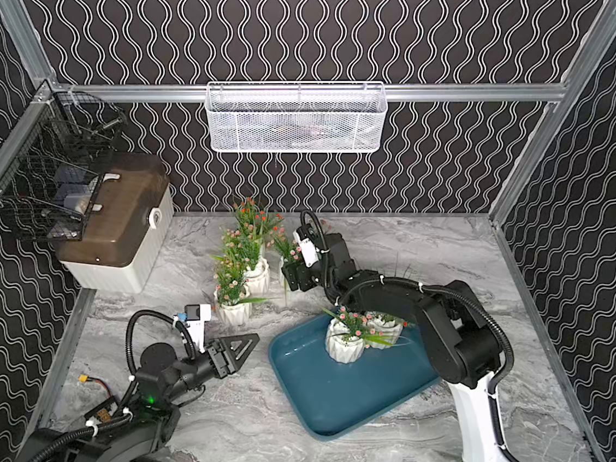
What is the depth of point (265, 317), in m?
1.006
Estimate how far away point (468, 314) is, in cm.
59.1
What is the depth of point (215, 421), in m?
0.854
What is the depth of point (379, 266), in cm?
111.4
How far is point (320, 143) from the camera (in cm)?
91.9
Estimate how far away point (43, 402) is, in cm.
92.8
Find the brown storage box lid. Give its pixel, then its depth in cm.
(137, 182), 101.1 cm
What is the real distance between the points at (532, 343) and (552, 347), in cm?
9.3
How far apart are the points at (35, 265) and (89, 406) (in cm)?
33.1
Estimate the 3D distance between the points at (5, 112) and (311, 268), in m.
0.699
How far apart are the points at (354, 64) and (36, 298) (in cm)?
89.3
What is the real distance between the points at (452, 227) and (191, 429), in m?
0.894
